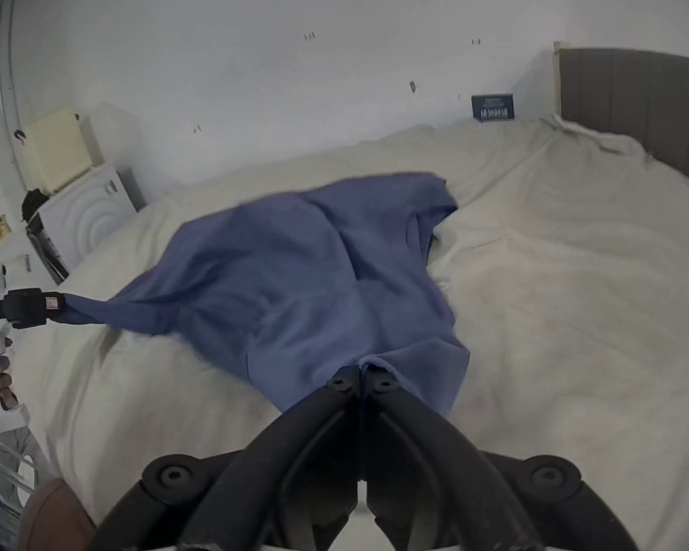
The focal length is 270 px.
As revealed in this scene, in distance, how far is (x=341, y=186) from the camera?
34.4 centimetres

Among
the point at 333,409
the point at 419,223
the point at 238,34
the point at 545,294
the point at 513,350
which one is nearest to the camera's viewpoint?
the point at 333,409

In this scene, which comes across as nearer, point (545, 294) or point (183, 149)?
point (545, 294)

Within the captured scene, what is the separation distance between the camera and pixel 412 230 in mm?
306

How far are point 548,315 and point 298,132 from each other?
1.074 metres

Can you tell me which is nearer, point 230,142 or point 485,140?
point 485,140

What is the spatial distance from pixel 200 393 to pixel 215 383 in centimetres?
2.1

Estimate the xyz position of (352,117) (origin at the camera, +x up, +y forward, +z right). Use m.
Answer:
(0.613, 0.915, 0.025)

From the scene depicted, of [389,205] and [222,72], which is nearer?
[389,205]

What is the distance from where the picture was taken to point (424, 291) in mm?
240

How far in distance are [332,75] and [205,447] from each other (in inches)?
43.50

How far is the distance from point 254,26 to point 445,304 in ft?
3.891

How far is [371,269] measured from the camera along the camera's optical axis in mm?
257

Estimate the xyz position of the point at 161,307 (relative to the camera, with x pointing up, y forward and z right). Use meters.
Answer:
(-0.048, 0.309, -0.247)

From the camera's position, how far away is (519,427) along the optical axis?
0.152 m

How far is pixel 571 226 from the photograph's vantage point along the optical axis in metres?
0.267

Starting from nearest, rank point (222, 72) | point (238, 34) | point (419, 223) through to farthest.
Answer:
point (419, 223), point (238, 34), point (222, 72)

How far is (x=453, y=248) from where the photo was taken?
270mm

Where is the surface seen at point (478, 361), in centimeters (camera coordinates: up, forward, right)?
(-7.6, 20.5, 11.3)

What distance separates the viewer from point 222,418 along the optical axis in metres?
0.224

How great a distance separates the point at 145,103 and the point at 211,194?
2.695ft

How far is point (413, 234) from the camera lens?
30.3 centimetres

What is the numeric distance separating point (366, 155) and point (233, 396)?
683mm
